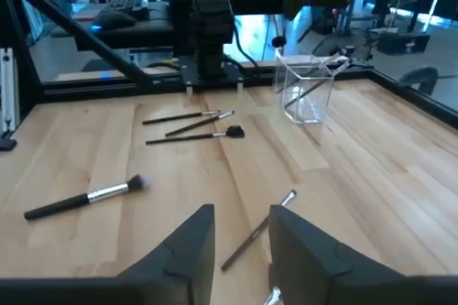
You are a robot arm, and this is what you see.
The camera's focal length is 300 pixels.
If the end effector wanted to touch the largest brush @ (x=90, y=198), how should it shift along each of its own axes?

15.7 cm left, 9.9 cm down, 21.5 cm forward.

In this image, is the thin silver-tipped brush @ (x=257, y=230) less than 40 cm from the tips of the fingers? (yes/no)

Yes.

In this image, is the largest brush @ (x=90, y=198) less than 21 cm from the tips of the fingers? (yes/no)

No.

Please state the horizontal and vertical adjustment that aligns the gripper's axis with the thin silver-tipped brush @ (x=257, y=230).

3.3 cm right, 11.5 cm down.

